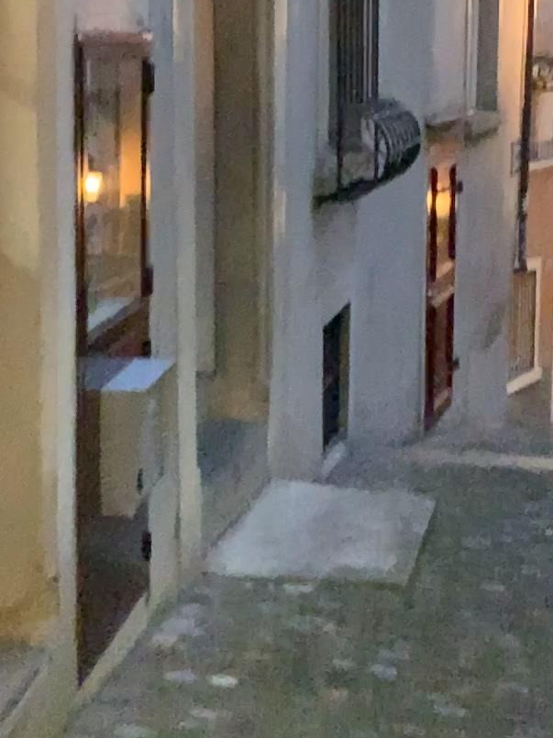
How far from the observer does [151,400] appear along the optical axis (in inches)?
151

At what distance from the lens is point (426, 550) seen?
4751 millimetres

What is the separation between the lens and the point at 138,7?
363 cm

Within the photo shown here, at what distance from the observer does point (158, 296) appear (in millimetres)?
3880

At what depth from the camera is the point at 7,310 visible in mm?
3045

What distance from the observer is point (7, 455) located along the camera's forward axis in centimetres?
310

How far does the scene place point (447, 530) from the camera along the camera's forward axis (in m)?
4.98

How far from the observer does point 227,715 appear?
11.3ft

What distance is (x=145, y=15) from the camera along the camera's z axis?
145 inches
